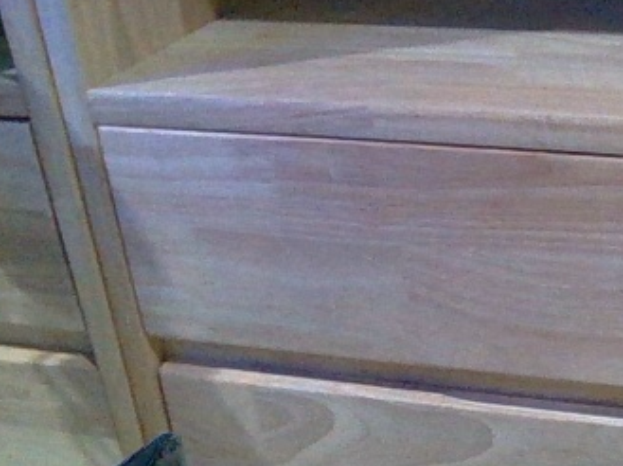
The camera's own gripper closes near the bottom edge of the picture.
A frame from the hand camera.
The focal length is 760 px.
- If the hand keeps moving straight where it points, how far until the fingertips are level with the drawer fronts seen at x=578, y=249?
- 255 millimetres.
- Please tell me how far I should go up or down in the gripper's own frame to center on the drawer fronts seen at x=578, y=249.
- 97 millimetres down.
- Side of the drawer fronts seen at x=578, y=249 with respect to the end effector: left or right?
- Right.
